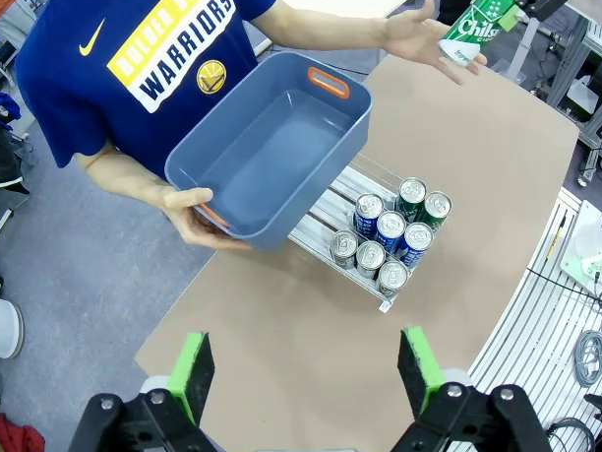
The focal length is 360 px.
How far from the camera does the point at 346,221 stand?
0.770 metres

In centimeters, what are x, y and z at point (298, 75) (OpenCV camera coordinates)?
(-0.5, -26.1, 57.7)

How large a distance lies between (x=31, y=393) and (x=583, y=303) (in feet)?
8.956

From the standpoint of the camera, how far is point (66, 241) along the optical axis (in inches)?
74.86

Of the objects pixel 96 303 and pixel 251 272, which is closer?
pixel 251 272

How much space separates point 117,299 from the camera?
1.726 metres

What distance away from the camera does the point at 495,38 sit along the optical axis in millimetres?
2014

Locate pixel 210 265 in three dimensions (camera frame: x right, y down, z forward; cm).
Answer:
(-20.6, 8.9, 78.3)

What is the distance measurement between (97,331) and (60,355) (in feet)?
1.116

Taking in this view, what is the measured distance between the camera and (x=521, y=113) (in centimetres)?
80.1

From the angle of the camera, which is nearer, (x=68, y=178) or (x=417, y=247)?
(x=417, y=247)

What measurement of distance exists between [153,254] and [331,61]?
154.7 cm

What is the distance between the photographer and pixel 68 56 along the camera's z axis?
42.5cm

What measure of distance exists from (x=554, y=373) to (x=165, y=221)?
6.128 feet

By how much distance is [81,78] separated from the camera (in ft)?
1.495

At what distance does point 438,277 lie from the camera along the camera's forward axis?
705 mm

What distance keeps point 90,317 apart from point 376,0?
204.6cm

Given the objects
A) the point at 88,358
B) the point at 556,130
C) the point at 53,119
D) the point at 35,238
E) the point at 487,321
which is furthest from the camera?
the point at 35,238

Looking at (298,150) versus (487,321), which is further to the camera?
(487,321)

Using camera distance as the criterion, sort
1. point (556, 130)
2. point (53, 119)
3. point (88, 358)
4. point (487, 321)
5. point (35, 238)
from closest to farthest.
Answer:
point (53, 119) → point (487, 321) → point (556, 130) → point (88, 358) → point (35, 238)

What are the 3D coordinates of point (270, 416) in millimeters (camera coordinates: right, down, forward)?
(-65, 391, 657)

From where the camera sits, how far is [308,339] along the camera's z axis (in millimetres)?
701

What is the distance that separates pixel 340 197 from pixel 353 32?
358 mm
